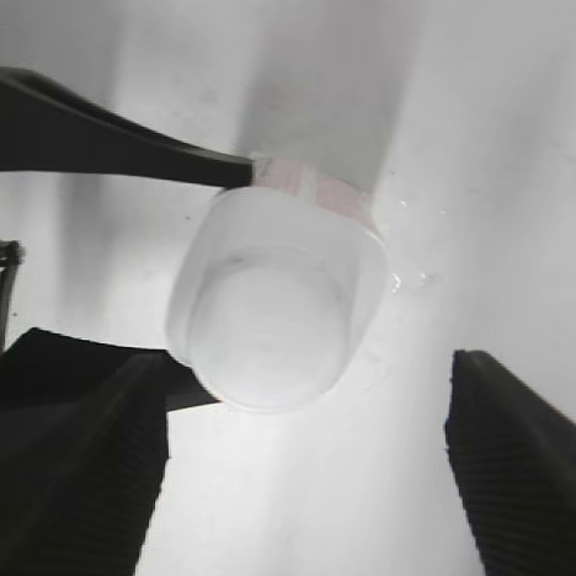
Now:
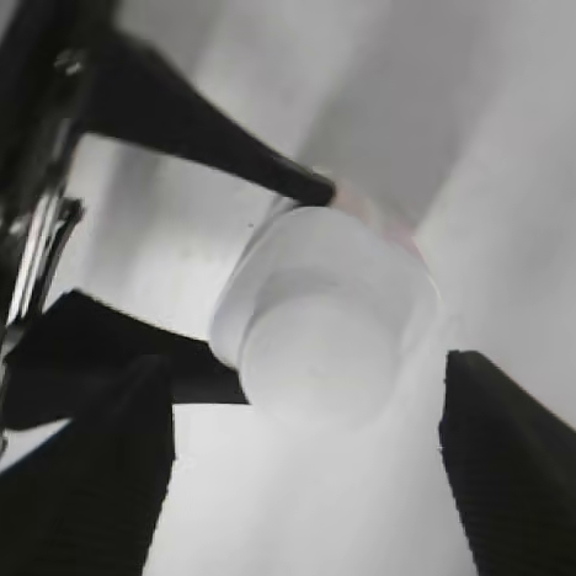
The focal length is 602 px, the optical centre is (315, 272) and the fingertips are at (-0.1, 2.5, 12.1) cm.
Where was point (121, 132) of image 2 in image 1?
[19, 165]
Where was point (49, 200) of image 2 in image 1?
out of view
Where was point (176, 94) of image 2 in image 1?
[60, 112]
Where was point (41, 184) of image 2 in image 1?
out of view
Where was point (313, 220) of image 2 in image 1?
[240, 203]
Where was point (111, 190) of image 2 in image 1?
[61, 221]
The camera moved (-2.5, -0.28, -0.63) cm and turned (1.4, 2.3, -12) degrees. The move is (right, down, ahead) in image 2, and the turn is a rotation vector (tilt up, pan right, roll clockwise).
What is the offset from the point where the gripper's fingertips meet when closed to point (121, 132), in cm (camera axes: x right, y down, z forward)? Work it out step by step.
Same point in image 1: (19, 165)
Lens distortion: small
Without the rotation = (19, 165) rotated by (-1.4, -2.3, 12) degrees = (18, 116)
Parallax in x = 18 - 121 = -103 px
Pixels from centre = 18 - 315 = -297 px
Depth = (focal length × move right - pixels from centre × move ahead) / parallax = (602 × (-2.5) - (-297) × (-0.63)) / (-103) = (-1505 - 187.11) / (-103) = -1692.11 / (-103) = 16.4 cm
Right of the camera = (x - centre x) × depth / focal length = (121 - 315) × 16.4 / 602 = -5.3 cm
Down from the camera = (y - centre y) × depth / focal length = (132 - 272) × 16.4 / 602 = -3.8 cm
Offset = (right, down, depth) - fingertips = (-5.3, -3.8, 16.4) - (-0.1, 2.5, 12.1) = (-5.2, -6.3, 4.3) cm
If I closed now, would that point be between the fingertips? no
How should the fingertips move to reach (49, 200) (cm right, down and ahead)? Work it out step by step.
Same point in image 1: out of view, so can't triangulate
Depth by eye ≈ 15.6 cm
Right of the camera = (x - centre x) × depth / focal length = (49 - 315) × 15.6 / 602 = -6.9 cm
Down from the camera = (y - centre y) × depth / focal length = (200 - 272) × 15.6 / 602 = -1.9 cm
Offset = (right, down, depth) - fingertips = (-6.9, -1.9, 15.6) - (-0.1, 2.5, 12.1) = (-6.8, -4.4, 3.5) cm
If I closed now, would that point be between the fingertips? no
